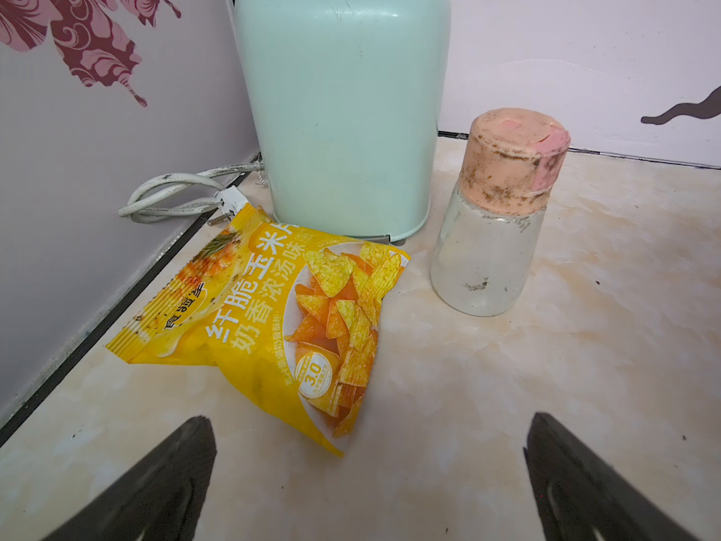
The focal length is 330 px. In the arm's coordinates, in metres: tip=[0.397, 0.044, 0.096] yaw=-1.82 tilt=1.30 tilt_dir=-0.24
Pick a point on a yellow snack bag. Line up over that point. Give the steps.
Yellow snack bag: at (288, 319)
Going straight down, the gripper lands at: (366, 507)
Offset right in the picture ≈ -0.041 m
Offset up in the picture ≈ 0.069 m
Picture right, in the arm's axes = (cos(yaw), sin(yaw)) = (cos(-1.82), sin(-1.82)) = (-0.247, -0.969)
Picture up, in the arm's axes = (-sin(yaw), cos(yaw)) = (0.969, -0.247)
Move = offset right × picture right + offset up × picture up = -0.041 × (-0.247, -0.969) + 0.069 × (0.969, -0.247) = (0.077, 0.023) m
Goal = tip + move = (0.397, 0.044) + (0.077, 0.023) = (0.474, 0.067) m
Distance to move = √(0.077² + 0.023²) = 0.080 m
Already lined up (within 0.02 m)? 0.080 ≥ 0.02, so no
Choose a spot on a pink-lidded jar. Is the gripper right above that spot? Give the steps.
Pink-lidded jar: at (489, 234)
Going straight down, the gripper lands at: (366, 507)
Offset right in the picture ≈ 0.069 m
Offset up in the picture ≈ 0.102 m
Picture right, in the arm's axes = (cos(yaw), sin(yaw)) = (cos(-1.82), sin(-1.82)) = (-0.247, -0.969)
Picture up, in the arm's axes = (-sin(yaw), cos(yaw)) = (0.969, -0.247)
Move = offset right × picture right + offset up × picture up = 0.069 × (-0.247, -0.969) + 0.102 × (0.969, -0.247) = (0.082, -0.092) m
Goal = tip + move = (0.397, 0.044) + (0.082, -0.092) = (0.479, -0.048) m
Distance to move = √(0.082² + (-0.092)²) = 0.123 m
Lined up (within 0.02 m)? 0.123 ≥ 0.02, so no
